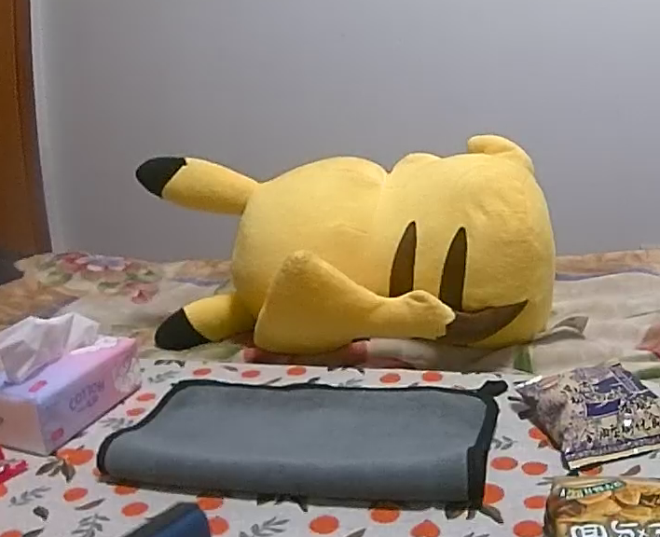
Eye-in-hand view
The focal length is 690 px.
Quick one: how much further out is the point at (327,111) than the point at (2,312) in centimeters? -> 91.5
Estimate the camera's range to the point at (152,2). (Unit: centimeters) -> 192.5
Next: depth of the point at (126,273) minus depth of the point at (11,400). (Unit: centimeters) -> 60.9
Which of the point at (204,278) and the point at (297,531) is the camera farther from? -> point at (204,278)
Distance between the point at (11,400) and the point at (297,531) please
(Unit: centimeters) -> 29.8
